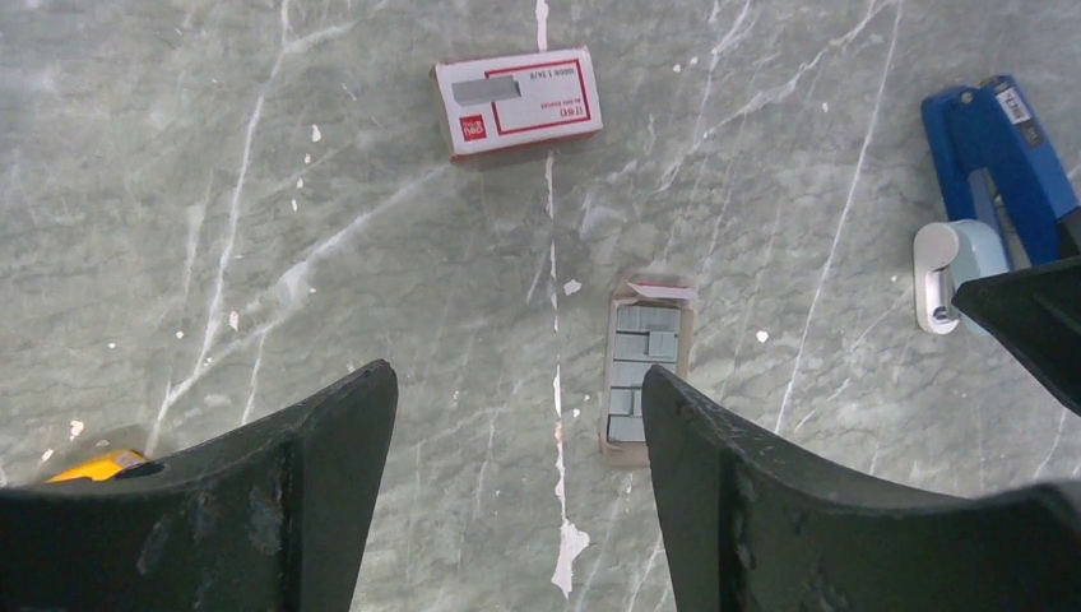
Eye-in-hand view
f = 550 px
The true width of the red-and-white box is 4 cm.
